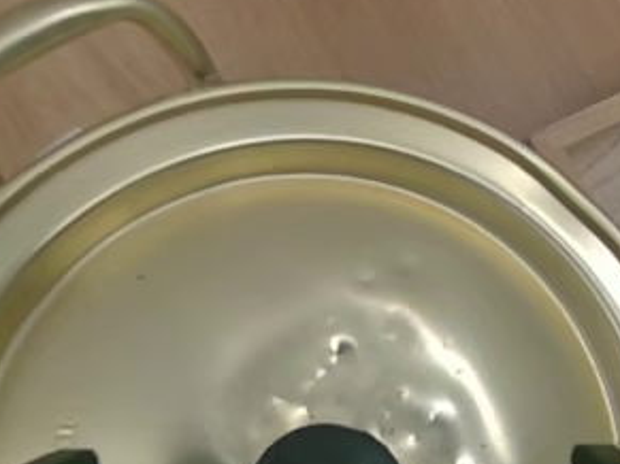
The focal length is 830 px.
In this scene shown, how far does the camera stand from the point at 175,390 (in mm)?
165

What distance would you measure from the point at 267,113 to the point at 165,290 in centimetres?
4.2

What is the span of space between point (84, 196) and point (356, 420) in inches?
2.73

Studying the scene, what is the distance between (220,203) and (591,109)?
0.127 meters

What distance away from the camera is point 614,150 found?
0.847ft

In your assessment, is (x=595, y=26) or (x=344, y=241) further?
(x=595, y=26)

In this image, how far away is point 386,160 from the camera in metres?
0.181

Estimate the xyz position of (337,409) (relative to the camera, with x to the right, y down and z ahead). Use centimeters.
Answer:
(0.6, 3.5, 16.4)

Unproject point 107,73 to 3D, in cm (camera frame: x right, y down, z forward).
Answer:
(-5.9, -4.7, 25.7)

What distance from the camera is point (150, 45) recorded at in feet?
0.857

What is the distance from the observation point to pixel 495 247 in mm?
181

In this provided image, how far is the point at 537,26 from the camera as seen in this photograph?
277 millimetres

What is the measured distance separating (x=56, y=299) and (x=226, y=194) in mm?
39

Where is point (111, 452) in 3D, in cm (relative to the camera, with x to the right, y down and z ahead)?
(-3.7, 4.2, 16.2)

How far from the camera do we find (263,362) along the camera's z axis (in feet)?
0.549

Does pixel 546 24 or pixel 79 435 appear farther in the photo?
pixel 546 24

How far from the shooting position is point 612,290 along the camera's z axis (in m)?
0.176

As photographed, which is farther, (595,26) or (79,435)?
(595,26)

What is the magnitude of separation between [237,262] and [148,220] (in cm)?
2.0

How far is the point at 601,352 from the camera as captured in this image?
176mm

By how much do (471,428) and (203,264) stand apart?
0.211ft
